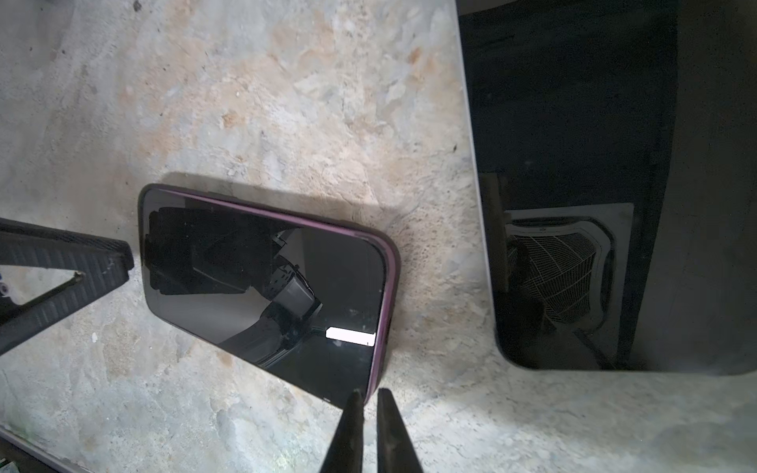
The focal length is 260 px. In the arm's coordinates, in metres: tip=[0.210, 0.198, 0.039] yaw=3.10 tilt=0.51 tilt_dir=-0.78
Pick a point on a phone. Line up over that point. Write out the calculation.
Phone: pixel (277, 283)
Going straight down, the gripper lands at: (375, 384)
Offset right in the image ≈ -0.046 m
Offset up in the image ≈ 0.035 m
Image right, in the arm's axes = (cos(yaw), sin(yaw)) = (cos(3.10), sin(3.10)) = (-0.999, 0.042)
Image up, in the arm's axes = (-sin(yaw), cos(yaw)) = (-0.042, -0.999)
Move = offset right * image right + offset up * image up = -0.046 * (-0.999, 0.042) + 0.035 * (-0.042, -0.999) = (0.044, -0.037) m
Target = tip + move = (0.210, 0.198) + (0.044, -0.037) = (0.254, 0.161) m
Distance to move = sqrt(0.044^2 + (-0.037)^2) = 0.057 m
Lined up already (within 0.02 m)? 0.057 >= 0.02, so no
